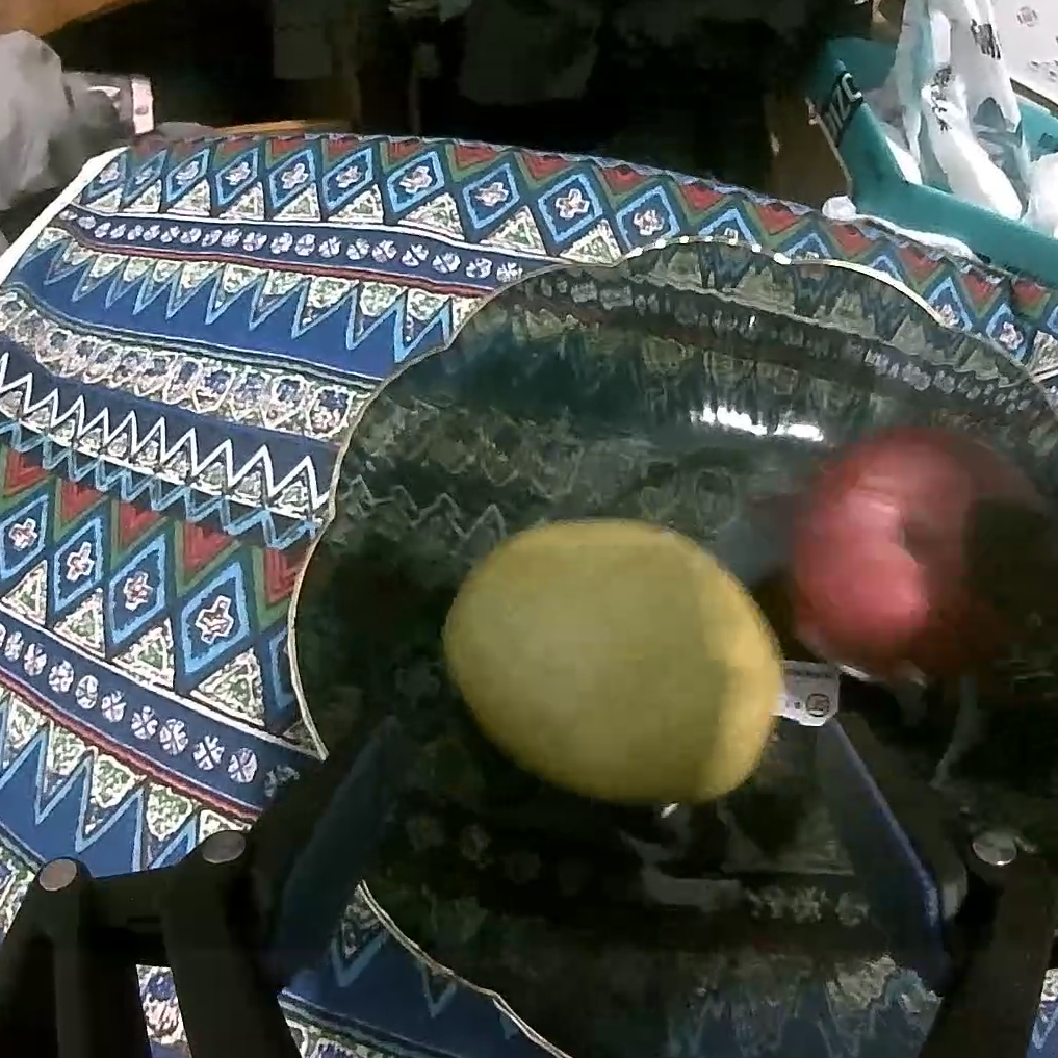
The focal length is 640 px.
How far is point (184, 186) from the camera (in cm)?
24.7
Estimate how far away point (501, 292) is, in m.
0.186
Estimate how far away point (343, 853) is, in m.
0.079
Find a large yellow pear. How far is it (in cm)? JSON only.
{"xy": [608, 653], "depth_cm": 12.7}
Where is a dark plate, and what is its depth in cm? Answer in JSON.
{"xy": [676, 386], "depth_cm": 22.3}
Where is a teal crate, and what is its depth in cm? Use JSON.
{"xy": [850, 67], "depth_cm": 41.9}
